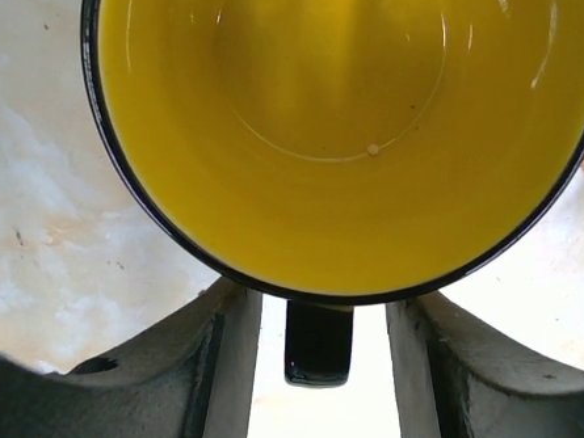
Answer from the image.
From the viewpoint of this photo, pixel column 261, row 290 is 9.7 cm away.
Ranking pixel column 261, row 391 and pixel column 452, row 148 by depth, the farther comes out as pixel column 261, row 391.
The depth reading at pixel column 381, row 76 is 15.7 cm.
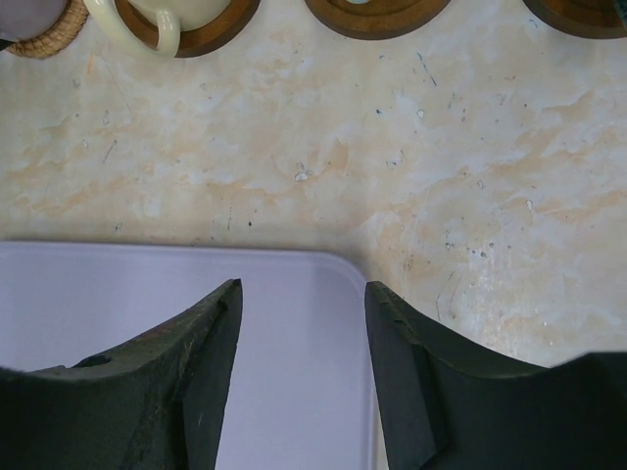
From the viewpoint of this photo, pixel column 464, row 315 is 22.8 cm away.
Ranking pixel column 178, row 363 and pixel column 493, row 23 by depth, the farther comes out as pixel column 493, row 23.
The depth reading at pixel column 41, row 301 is 28.2 cm.
